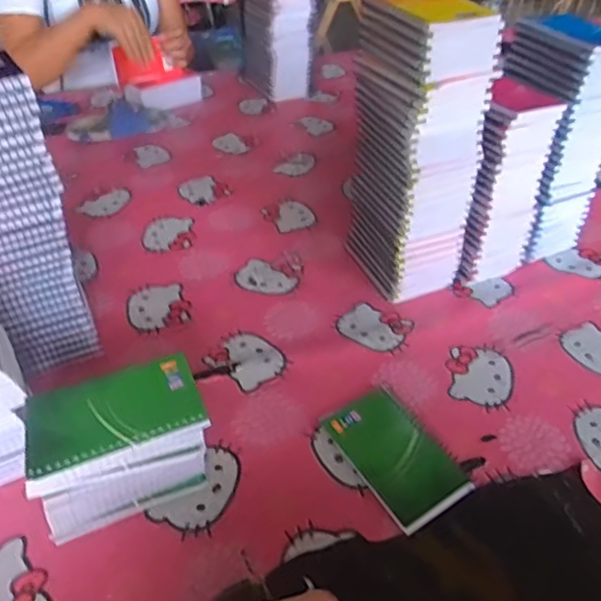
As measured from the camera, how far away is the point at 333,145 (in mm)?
1073

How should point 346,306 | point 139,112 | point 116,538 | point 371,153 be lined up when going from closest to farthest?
1. point 116,538
2. point 371,153
3. point 346,306
4. point 139,112

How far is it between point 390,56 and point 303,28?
637mm

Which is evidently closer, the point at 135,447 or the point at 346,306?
the point at 135,447

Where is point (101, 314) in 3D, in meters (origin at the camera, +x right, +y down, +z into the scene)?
(-0.242, 0.015, 0.728)

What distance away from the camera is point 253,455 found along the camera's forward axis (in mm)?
591

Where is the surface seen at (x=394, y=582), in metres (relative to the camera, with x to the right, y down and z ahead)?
(0.077, 0.228, 0.510)

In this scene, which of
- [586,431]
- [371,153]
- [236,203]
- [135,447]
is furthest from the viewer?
[236,203]

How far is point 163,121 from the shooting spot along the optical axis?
43.99 inches

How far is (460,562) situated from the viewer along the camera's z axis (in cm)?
52.0

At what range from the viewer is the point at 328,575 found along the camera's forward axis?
1.684 feet

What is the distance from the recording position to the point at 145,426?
0.49 m

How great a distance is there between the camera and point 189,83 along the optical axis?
1.21 metres

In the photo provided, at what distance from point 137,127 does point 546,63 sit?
71.3cm

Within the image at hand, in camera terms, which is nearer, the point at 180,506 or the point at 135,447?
the point at 135,447

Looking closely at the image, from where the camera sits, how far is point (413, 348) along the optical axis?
692mm

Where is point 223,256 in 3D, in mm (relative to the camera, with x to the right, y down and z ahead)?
(-107, -63, 821)

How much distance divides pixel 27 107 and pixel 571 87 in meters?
0.60

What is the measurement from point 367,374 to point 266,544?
0.22 metres

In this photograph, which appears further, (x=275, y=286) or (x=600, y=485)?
(x=275, y=286)

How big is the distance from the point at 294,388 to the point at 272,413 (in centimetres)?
3.9

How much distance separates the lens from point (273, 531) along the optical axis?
53.6cm

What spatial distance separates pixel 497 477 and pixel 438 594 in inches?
4.94
